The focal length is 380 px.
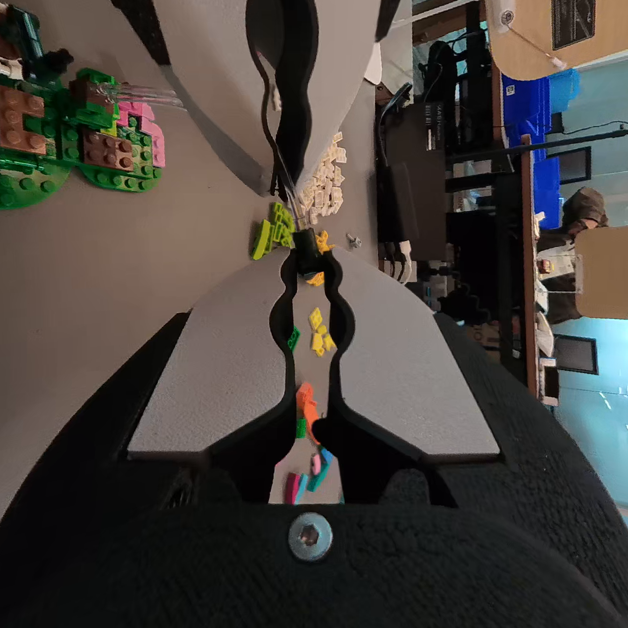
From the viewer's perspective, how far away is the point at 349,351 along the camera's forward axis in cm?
8.6

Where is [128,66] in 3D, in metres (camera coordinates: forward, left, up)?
(0.196, 0.105, 0.140)

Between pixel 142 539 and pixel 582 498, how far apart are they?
6.4cm

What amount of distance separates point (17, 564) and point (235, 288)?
2.63 inches

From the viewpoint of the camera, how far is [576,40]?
1.246ft

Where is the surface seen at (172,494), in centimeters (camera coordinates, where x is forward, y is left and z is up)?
(6.2, 2.2, -2.7)

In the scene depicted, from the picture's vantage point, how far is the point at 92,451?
0.219ft

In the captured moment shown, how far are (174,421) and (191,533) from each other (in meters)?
0.022

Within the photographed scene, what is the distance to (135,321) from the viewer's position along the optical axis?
0.213 m

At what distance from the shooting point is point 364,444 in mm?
73

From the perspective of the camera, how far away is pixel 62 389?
0.183 meters

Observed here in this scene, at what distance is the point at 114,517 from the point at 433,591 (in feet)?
0.147

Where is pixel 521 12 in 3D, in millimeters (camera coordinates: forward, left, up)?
(367, -220, 322)

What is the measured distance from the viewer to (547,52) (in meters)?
0.390

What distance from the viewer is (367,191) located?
0.474m

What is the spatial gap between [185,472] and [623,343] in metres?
4.050

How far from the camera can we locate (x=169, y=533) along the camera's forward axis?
5.4 centimetres

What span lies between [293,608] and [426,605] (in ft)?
0.051
